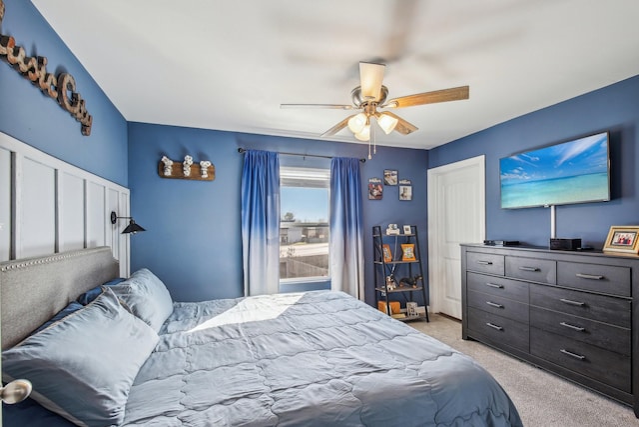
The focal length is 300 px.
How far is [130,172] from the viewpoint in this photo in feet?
11.0

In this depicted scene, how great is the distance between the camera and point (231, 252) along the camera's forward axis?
3.67 metres

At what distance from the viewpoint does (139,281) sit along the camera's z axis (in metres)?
2.25

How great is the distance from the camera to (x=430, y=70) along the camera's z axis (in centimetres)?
227

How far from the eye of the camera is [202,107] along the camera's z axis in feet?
9.73

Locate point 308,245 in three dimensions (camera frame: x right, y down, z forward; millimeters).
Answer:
(-159, 442, 4156)

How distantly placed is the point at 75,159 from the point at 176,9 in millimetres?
1221

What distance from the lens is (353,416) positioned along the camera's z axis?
124cm

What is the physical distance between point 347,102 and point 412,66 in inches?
30.6

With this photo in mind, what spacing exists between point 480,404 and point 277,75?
8.01 feet

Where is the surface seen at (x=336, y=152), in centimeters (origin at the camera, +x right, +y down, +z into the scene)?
(24, -85, 418)

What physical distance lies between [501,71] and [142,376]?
9.99 ft

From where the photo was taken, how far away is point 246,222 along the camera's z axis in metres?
3.65

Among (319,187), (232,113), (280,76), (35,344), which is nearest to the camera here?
(35,344)

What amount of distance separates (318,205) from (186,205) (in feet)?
5.53

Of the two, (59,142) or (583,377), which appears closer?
(59,142)

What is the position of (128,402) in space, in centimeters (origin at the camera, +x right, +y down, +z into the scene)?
(-80, 79, 126)

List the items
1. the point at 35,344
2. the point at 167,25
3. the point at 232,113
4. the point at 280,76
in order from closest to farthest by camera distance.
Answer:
the point at 35,344 → the point at 167,25 → the point at 280,76 → the point at 232,113

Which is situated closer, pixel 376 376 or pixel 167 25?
pixel 376 376

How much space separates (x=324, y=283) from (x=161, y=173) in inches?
95.8

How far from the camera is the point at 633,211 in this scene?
7.85 ft

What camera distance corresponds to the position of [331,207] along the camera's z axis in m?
4.07

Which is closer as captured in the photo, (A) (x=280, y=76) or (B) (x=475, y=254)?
(A) (x=280, y=76)
